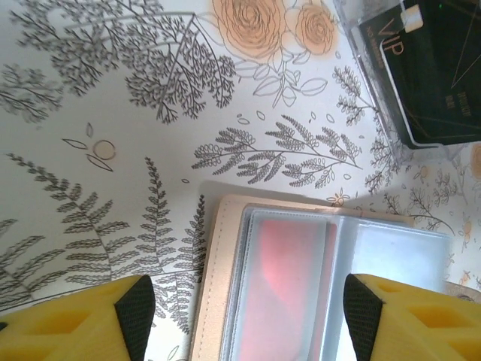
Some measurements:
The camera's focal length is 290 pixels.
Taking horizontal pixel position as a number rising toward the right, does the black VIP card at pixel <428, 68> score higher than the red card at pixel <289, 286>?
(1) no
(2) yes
(2)

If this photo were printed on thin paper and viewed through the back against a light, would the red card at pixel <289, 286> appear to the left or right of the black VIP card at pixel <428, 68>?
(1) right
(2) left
(1)

